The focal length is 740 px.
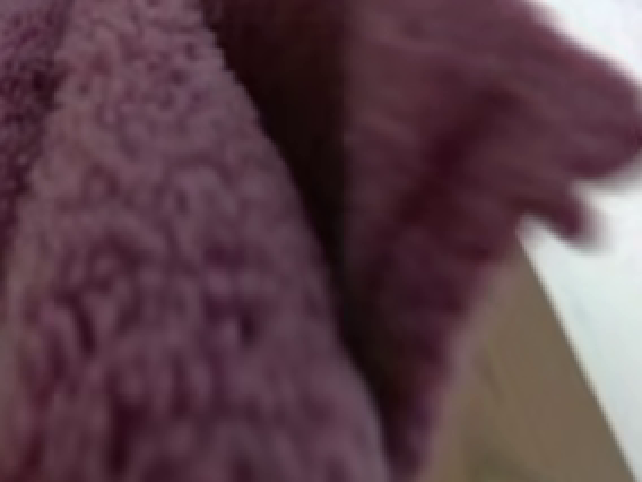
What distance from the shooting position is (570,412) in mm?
441

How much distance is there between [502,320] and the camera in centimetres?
38.3

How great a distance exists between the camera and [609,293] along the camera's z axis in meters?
0.418

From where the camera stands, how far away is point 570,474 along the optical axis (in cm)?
44.3

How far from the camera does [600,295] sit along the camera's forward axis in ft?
1.384
